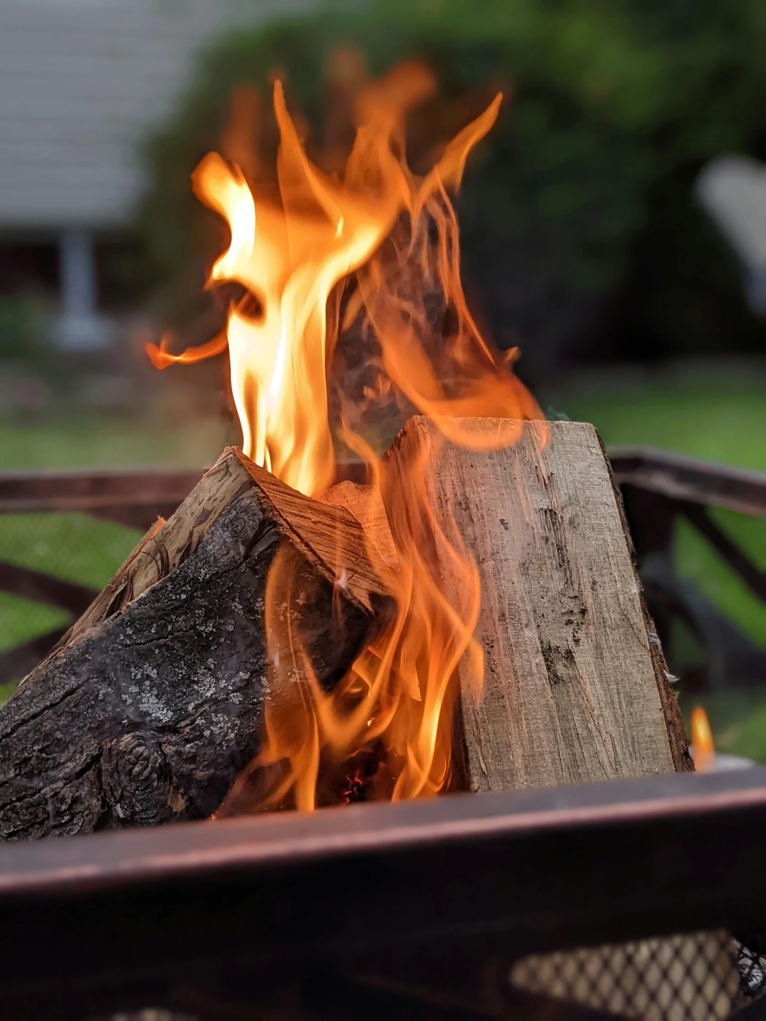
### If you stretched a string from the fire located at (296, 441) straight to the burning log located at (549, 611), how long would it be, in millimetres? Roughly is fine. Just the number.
237

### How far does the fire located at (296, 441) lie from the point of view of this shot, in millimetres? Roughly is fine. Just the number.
1033

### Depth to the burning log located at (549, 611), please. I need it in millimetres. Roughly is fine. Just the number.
895

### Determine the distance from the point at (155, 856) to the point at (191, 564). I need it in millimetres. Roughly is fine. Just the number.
259

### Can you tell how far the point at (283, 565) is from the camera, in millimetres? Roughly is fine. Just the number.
858

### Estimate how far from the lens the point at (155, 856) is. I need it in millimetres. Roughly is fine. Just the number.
637

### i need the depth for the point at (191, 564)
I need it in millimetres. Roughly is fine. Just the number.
868

